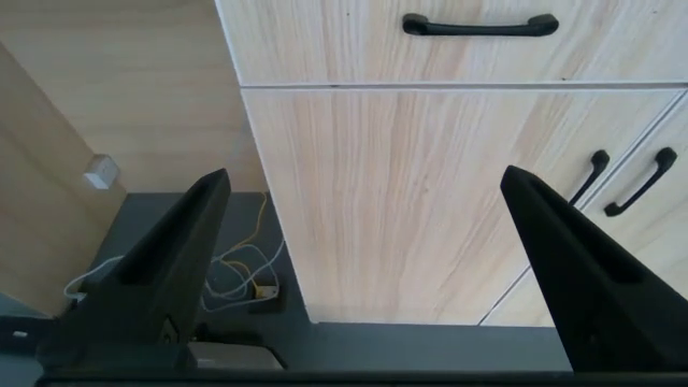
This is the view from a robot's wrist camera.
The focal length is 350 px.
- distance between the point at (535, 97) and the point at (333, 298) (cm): 65.7
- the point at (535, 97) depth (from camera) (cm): 39.4
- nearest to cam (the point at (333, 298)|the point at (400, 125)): point at (400, 125)
